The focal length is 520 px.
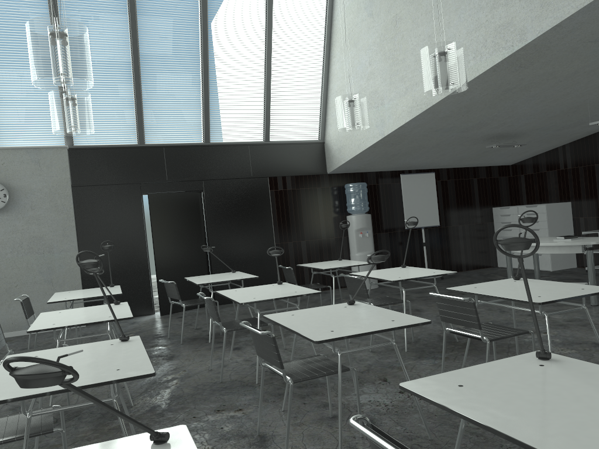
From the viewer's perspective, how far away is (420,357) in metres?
4.45

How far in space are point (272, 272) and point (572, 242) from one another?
14.5ft

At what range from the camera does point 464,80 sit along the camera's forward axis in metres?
4.28

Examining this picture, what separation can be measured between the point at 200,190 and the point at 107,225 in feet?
4.83

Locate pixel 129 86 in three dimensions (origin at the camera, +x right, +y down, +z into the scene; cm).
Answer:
(-245, -198, 747)

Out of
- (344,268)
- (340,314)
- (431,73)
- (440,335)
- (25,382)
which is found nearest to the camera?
(25,382)

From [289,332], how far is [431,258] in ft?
15.1

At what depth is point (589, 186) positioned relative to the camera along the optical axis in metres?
8.76

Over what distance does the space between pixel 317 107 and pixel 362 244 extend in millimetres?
2410

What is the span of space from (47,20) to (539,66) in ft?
14.9

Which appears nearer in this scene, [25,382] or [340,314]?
[25,382]

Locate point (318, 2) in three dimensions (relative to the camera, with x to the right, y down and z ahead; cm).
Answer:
(30, -350, 818)

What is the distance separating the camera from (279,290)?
458 centimetres

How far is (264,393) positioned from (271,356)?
3.83ft

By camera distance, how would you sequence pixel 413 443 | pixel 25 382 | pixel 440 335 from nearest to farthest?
pixel 25 382 < pixel 413 443 < pixel 440 335

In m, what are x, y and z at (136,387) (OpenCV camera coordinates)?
(-1.35, 1.34, 4.27)

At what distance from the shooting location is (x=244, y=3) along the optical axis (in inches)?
305

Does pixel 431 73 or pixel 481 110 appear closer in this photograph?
pixel 431 73

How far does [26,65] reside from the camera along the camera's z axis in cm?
694

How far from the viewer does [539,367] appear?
6.32 ft

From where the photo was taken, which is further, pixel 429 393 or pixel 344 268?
pixel 344 268

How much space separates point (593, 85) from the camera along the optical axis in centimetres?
615

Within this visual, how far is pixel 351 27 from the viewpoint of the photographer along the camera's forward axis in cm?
771
